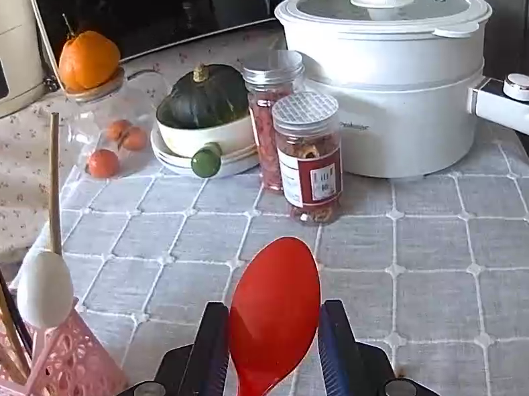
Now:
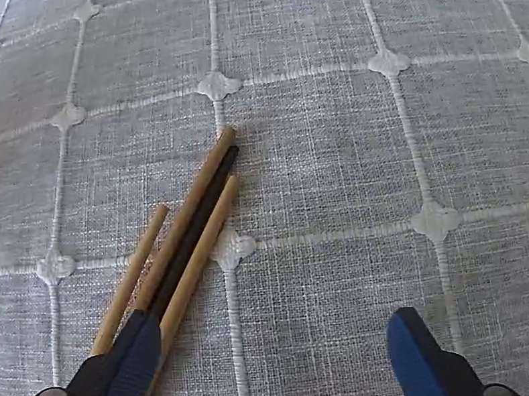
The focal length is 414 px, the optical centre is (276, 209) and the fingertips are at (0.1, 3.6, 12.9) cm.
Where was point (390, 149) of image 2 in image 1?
[477, 386]
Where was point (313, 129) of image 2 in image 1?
[441, 372]
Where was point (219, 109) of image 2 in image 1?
[395, 353]
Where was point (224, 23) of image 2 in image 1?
[400, 302]
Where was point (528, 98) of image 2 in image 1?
out of view
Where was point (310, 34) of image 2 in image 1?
[446, 318]
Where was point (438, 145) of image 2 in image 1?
[501, 386]
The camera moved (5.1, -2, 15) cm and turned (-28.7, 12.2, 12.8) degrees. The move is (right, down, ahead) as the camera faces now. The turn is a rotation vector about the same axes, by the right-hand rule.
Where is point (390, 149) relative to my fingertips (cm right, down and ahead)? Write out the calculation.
Same point in image 1: (477, 386)
Lens distortion: too large to triangulate
Depth ≈ 14.8 cm
Right of the camera = (x - centre x) × depth / focal length = (390 - 276) × 14.8 / 414 = 4.1 cm
Down from the camera = (y - centre y) × depth / focal length = (149 - 209) × 14.8 / 414 = -2.1 cm
From the fingertips = (right, down, depth) - fingertips = (4.1, -2.1, 14.8) - (0.1, 3.6, 12.9) = (4.0, -5.7, 1.9) cm
If I closed now, would that point be between the fingertips? no
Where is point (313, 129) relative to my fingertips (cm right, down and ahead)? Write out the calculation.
Same point in image 1: (441, 372)
Lens distortion: too large to triangulate
Depth ≈ 15.3 cm
Right of the camera = (x - centre x) × depth / focal length = (313 - 276) × 15.3 / 414 = 1.4 cm
Down from the camera = (y - centre y) × depth / focal length = (129 - 209) × 15.3 / 414 = -3.0 cm
From the fingertips = (right, down, depth) - fingertips = (1.4, -3.0, 15.3) - (0.1, 3.6, 12.9) = (1.3, -6.6, 2.4) cm
If I closed now, would that point be between the fingertips? no
